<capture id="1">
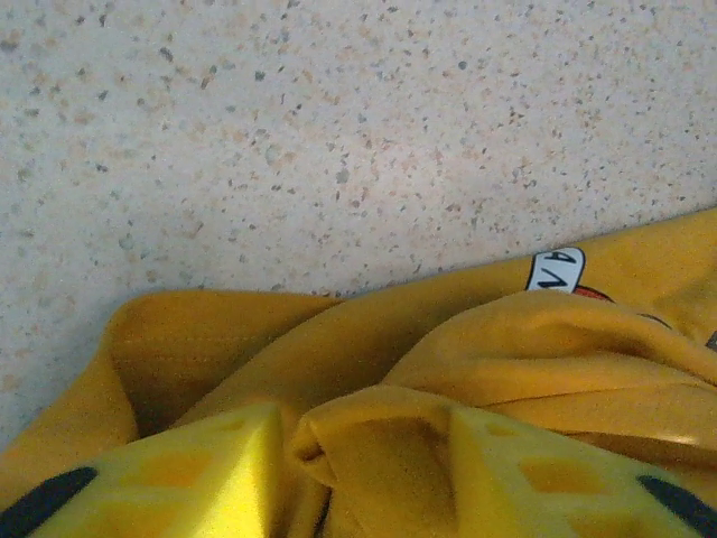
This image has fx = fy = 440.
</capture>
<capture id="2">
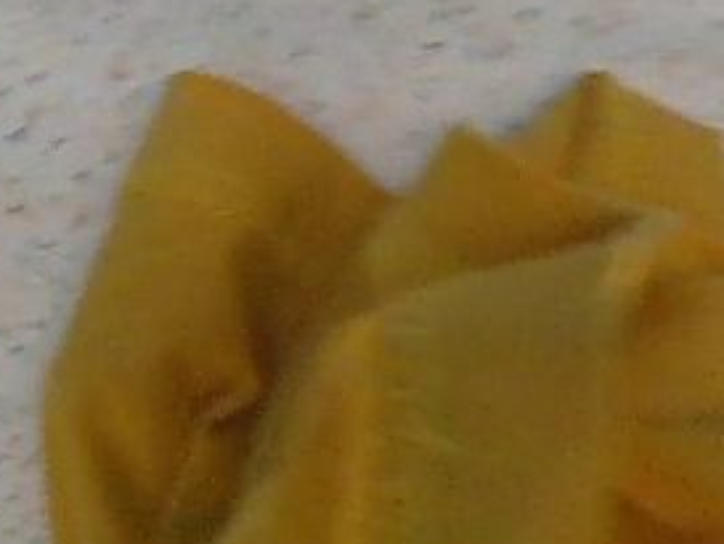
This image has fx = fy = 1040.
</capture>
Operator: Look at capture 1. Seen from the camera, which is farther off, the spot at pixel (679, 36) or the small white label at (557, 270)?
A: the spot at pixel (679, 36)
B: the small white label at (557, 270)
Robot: A
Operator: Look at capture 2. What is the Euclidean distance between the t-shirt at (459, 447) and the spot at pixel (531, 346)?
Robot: 11 mm.
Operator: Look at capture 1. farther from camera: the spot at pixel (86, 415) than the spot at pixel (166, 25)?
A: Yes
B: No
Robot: B
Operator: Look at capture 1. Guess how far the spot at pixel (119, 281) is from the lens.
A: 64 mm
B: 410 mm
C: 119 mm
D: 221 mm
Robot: C
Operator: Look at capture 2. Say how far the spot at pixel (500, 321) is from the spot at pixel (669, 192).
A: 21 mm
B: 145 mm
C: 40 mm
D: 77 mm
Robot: D
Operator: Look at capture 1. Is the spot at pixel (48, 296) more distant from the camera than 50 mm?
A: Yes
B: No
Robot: A
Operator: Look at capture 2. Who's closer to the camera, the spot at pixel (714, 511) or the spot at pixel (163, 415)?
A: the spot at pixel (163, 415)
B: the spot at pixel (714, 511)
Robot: B
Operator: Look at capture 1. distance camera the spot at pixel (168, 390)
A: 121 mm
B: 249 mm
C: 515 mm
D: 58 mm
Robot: A
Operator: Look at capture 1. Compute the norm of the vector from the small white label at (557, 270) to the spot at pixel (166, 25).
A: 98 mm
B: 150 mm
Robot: B
